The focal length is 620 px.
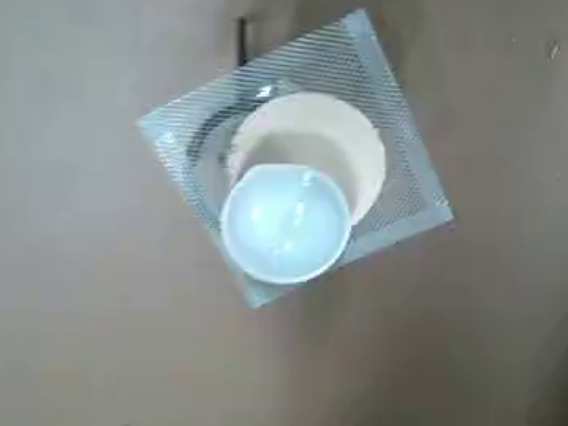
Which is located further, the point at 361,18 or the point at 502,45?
the point at 502,45

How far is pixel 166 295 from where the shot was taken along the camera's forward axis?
1.668 ft

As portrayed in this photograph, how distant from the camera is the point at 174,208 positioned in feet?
1.567

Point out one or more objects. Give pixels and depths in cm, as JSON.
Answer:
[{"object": "white crucible", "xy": [288, 224], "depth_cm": 31.9}]

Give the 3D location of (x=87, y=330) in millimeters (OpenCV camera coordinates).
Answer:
(-160, 97, 518)

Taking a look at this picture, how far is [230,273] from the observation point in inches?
19.81

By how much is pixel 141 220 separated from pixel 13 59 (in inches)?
5.46

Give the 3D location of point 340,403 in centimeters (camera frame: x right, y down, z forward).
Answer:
(5.4, 17.7, 56.2)

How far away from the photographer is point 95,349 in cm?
52.6

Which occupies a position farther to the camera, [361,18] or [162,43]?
[162,43]

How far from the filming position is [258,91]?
1.037 ft

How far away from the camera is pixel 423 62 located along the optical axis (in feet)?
1.441

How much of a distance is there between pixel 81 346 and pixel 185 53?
25.9 cm

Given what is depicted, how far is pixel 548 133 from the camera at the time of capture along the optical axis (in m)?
0.463

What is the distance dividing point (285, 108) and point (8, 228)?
26.8cm

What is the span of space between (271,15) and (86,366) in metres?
0.327

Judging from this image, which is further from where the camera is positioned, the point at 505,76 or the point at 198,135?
the point at 505,76

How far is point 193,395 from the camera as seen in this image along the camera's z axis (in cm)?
55.0
